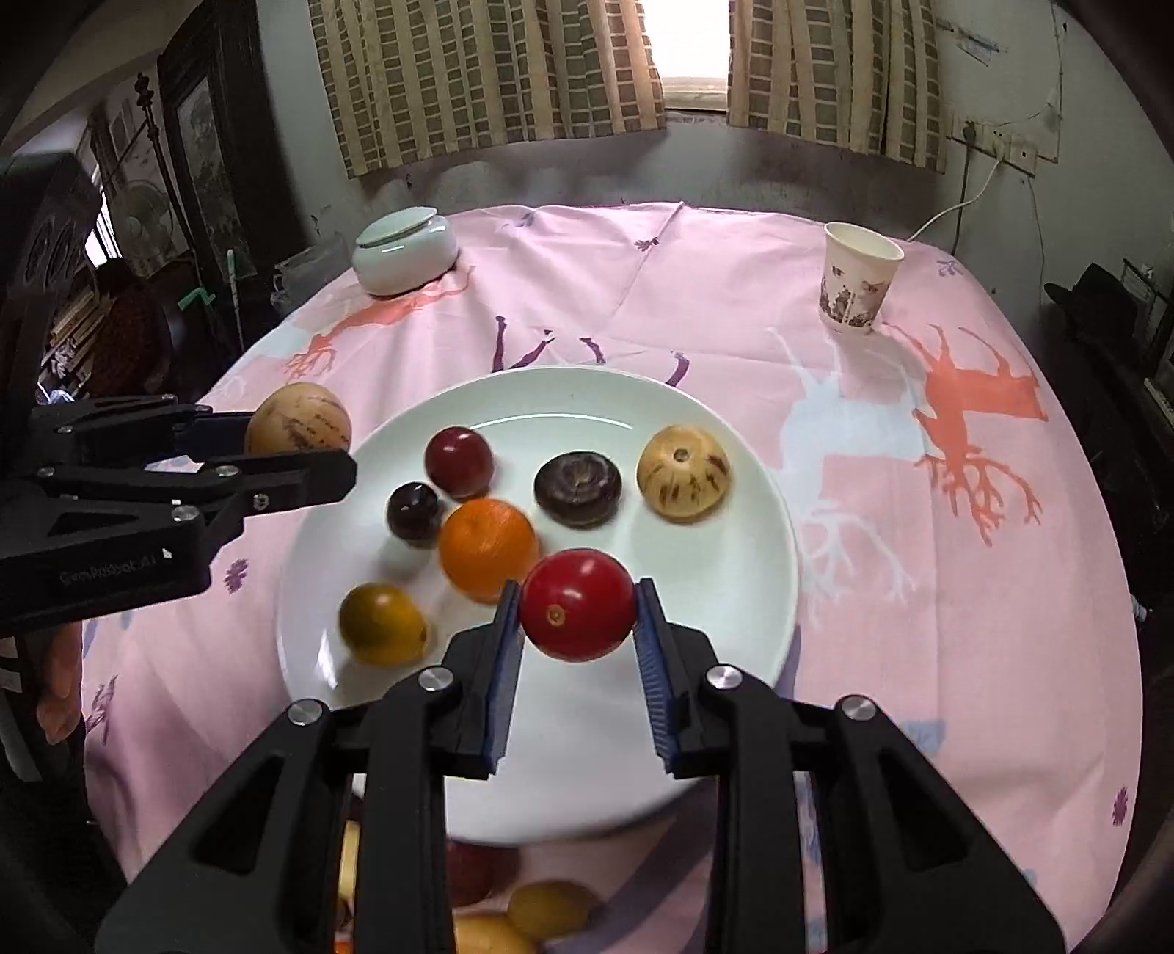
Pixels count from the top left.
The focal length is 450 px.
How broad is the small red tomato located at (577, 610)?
3 centimeters
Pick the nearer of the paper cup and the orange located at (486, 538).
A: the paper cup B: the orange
B: the orange
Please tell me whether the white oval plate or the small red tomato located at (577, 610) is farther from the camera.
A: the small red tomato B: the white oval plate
B: the white oval plate
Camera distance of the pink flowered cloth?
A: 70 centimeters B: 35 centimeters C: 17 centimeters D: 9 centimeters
C: 17 centimeters
